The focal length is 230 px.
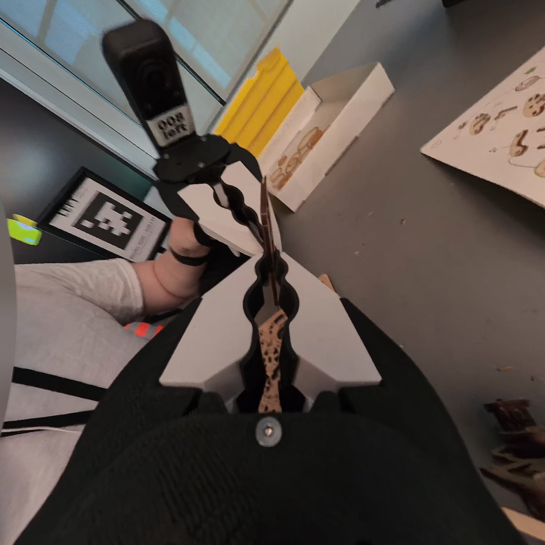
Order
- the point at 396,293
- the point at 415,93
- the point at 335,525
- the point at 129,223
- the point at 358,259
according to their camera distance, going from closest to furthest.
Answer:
the point at 335,525 < the point at 396,293 < the point at 358,259 < the point at 415,93 < the point at 129,223

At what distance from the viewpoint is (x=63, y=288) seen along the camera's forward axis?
34.4cm

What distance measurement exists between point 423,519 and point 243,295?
0.08 m

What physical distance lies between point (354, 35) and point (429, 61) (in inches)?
11.79

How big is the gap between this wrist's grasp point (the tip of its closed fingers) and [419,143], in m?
0.16

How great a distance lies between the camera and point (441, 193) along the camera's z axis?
155mm

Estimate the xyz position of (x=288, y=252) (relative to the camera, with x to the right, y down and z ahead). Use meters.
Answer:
(0.019, -0.023, 0.265)

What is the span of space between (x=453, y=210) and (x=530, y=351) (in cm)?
8.8

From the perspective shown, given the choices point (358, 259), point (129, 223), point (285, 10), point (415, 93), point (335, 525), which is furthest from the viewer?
point (285, 10)

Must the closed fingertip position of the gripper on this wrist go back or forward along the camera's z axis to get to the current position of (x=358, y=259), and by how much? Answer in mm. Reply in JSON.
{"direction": "forward", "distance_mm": 30}

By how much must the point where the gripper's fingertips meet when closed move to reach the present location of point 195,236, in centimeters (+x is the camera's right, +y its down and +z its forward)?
(-8.1, -2.6, 9.1)

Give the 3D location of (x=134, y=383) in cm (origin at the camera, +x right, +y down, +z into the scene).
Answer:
(-3.9, 3.1, 6.4)

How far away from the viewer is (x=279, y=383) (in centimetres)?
18.2

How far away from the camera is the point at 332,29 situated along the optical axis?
6.904 feet

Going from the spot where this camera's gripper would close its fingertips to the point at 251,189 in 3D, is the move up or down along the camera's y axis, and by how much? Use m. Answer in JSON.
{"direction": "up", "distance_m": 0.055}

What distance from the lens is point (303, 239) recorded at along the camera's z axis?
0.25m

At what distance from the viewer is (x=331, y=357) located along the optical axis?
71 millimetres

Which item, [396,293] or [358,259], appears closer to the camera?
[396,293]

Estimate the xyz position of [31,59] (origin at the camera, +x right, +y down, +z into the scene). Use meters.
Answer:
(-1.976, -1.752, 1.878)

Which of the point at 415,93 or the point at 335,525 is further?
the point at 415,93

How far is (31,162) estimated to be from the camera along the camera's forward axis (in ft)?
3.61

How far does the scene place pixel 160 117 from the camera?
19.2cm

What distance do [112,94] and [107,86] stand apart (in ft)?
0.21

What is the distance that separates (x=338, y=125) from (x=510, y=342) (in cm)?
24.7

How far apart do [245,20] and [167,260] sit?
275.3 cm

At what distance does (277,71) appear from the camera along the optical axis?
1.203ft

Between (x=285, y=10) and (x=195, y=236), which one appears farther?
(x=285, y=10)
